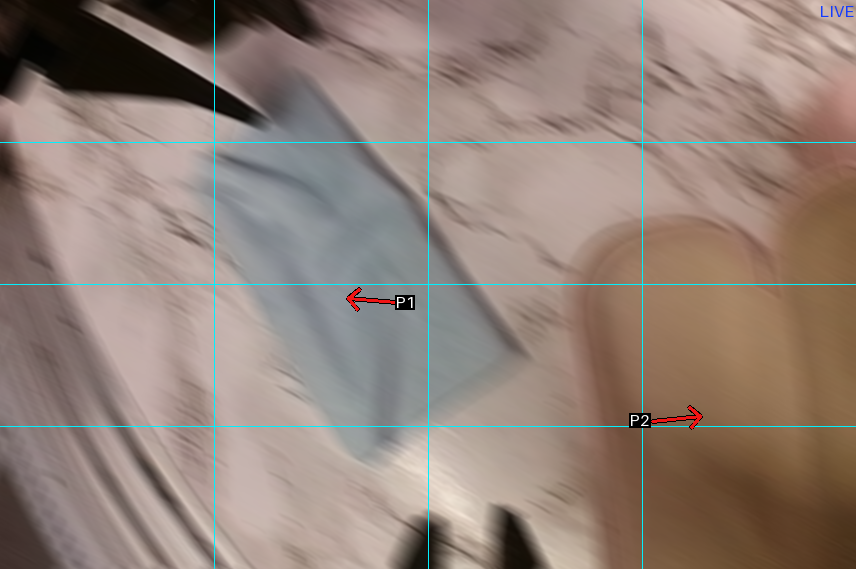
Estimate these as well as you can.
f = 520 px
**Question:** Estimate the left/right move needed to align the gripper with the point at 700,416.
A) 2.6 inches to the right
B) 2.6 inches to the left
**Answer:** A

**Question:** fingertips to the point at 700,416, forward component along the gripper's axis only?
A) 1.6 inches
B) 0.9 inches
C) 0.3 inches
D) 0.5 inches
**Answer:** A

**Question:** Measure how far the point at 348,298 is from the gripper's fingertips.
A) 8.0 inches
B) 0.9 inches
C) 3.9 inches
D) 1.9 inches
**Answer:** C

